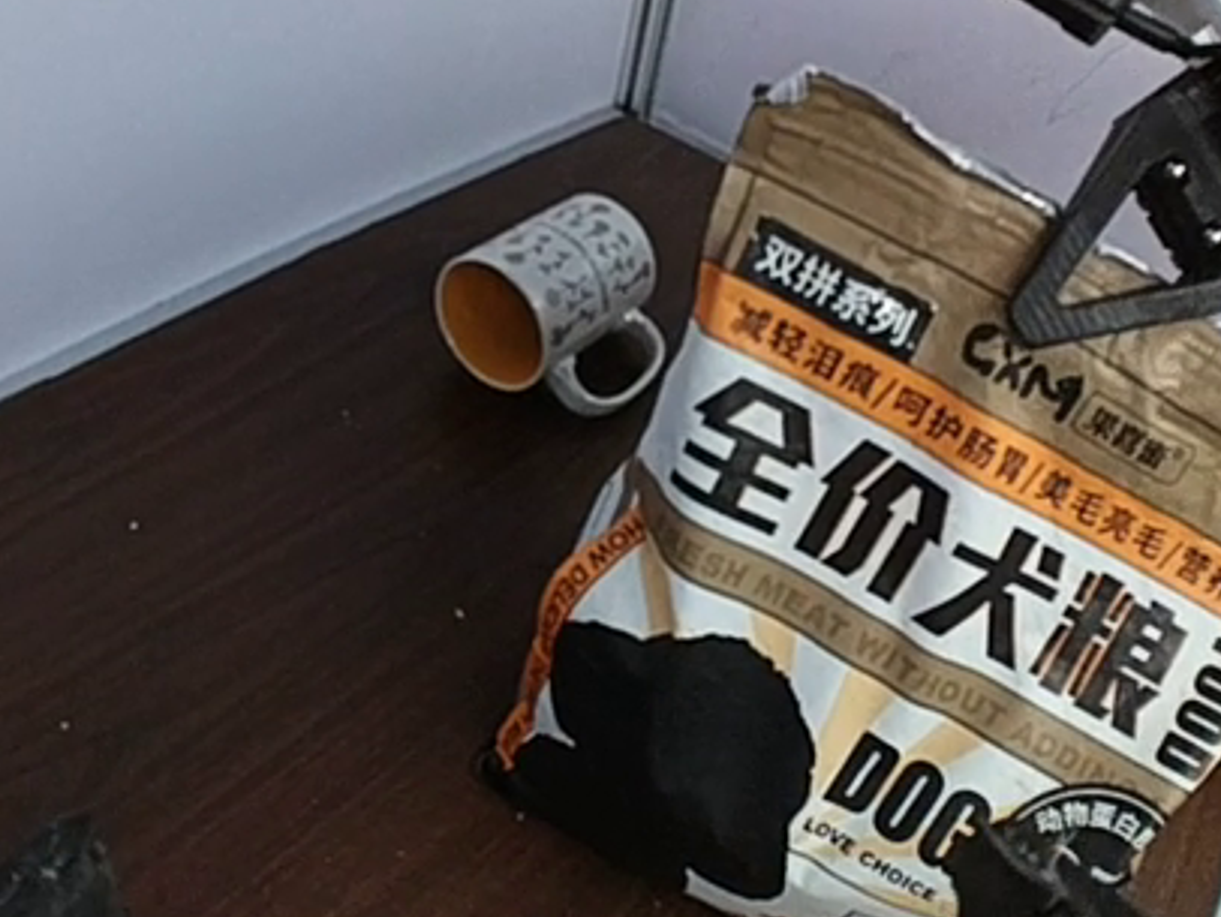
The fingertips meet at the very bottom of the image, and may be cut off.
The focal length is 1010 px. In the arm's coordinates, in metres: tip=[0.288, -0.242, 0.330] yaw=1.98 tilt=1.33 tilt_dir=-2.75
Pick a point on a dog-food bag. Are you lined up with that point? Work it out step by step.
Dog-food bag: at (918, 578)
Going straight down, the gripper lands: below the image
Error right in the image ≈ 0.128 m
Error up in the image ≈ 0.147 m
Image right, in the arm's axes = (cos(yaw), sin(yaw)) = (cos(1.98), sin(1.98)) = (-0.398, 0.917)
Image up, in the arm's axes = (-sin(yaw), cos(yaw)) = (-0.917, -0.398)
Move = error right × image right + error up × image up = 0.128 × (-0.398, 0.917) + 0.147 × (-0.917, -0.398) = (-0.186, 0.059) m
Goal = tip + move = (0.288, -0.242) + (-0.186, 0.059) = (0.102, -0.183) m
Distance to move = √((-0.186)² + 0.059²) = 0.195 m
Lined up (within 0.02 m)? 0.195 ≥ 0.02, so no
